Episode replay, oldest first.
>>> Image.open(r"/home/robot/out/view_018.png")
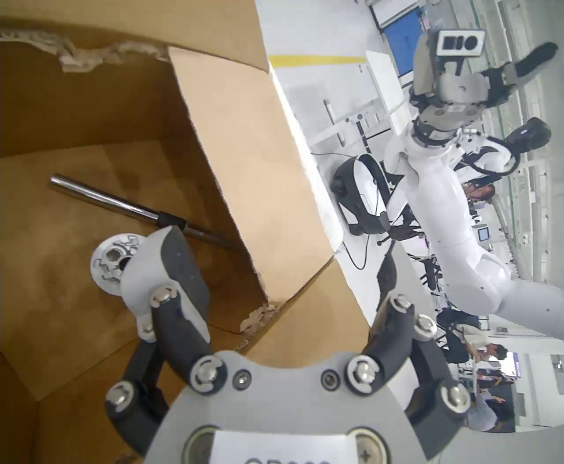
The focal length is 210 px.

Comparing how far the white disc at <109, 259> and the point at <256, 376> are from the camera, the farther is the white disc at <109, 259>.
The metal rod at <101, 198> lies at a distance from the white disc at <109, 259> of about 7.1 cm.
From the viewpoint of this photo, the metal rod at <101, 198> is 21.9 cm away.
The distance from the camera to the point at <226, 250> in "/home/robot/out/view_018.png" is 32.7 cm.
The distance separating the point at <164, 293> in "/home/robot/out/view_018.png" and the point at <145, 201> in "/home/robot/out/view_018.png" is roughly 23.3 cm.
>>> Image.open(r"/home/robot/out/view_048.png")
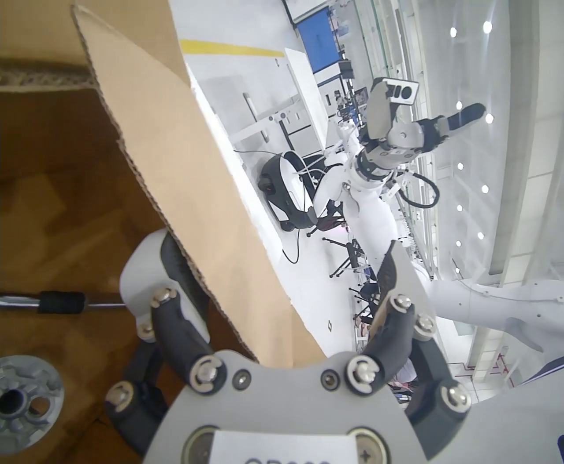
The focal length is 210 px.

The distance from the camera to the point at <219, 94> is 160.3 cm.
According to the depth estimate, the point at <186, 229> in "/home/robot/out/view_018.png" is 28.4 cm from the camera.
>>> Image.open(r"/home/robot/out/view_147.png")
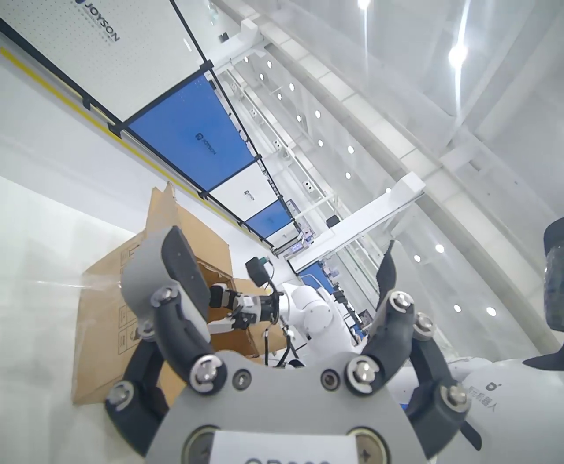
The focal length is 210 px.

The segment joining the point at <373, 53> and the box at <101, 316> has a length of 805.9 cm.
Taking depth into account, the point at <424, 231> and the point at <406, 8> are 605.7 cm apart.
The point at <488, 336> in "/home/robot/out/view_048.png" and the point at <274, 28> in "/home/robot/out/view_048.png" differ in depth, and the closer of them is the point at <274, 28> in "/home/robot/out/view_048.png".
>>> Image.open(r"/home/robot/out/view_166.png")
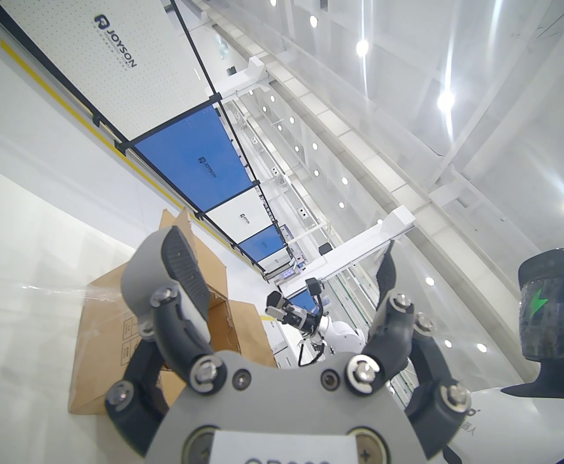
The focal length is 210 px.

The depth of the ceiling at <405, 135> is 606.7 cm.
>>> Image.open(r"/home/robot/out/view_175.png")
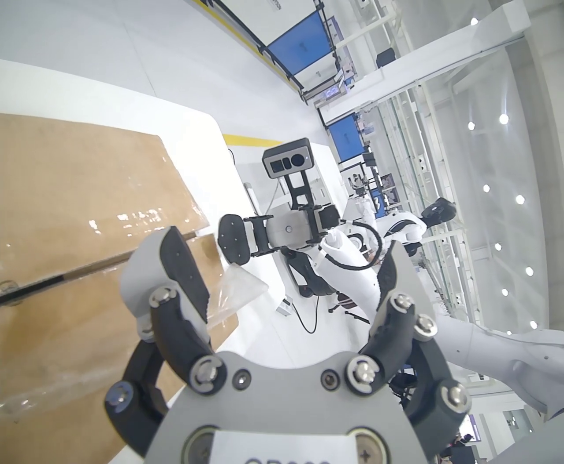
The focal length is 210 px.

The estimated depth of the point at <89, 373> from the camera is 12.7 cm.
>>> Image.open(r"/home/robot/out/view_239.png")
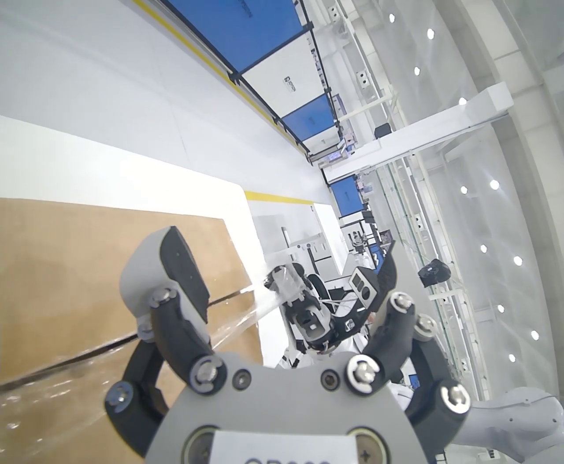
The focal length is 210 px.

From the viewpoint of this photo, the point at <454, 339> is 614.9 cm away.
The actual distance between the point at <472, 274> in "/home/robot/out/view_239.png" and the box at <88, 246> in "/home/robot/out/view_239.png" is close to 805.0 cm.
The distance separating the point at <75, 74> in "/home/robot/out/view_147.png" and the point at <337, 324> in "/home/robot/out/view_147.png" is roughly 257.5 cm.
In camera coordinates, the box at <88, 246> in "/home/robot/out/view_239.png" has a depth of 16.6 cm.
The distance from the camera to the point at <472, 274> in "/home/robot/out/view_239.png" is 587.1 cm.
